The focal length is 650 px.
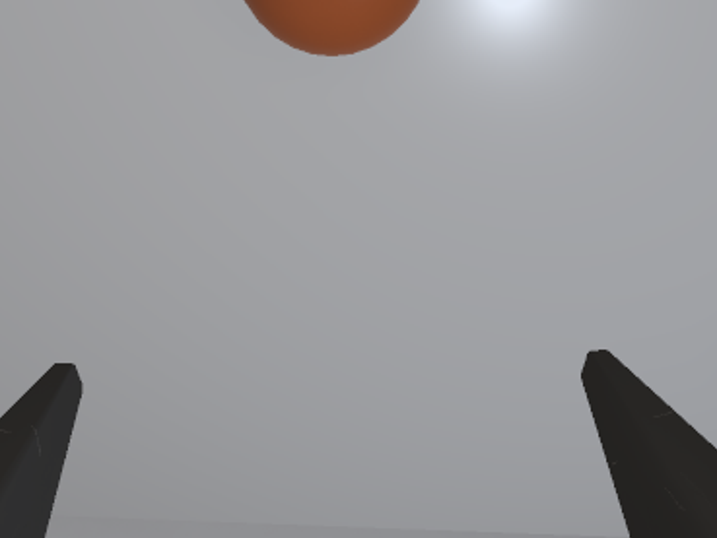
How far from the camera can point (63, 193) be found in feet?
0.986

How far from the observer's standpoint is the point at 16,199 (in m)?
0.300

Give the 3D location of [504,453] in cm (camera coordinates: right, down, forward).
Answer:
(10.3, 13.1, 46.9)

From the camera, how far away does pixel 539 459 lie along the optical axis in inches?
18.82

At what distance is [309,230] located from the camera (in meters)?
0.328

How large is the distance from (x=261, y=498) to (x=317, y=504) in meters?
0.043

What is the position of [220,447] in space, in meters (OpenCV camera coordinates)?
(-0.093, 0.120, 0.436)

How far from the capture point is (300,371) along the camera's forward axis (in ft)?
1.296

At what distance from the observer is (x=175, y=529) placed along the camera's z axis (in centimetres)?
57.6

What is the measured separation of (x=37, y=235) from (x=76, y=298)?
0.140 ft

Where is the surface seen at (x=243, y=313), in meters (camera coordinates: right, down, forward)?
(-0.064, 0.025, 0.360)

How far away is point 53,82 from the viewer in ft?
0.874

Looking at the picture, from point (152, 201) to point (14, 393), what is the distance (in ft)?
0.557

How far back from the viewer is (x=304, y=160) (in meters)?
0.302

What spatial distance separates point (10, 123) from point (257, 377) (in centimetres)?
19.7

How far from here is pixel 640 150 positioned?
12.47 inches
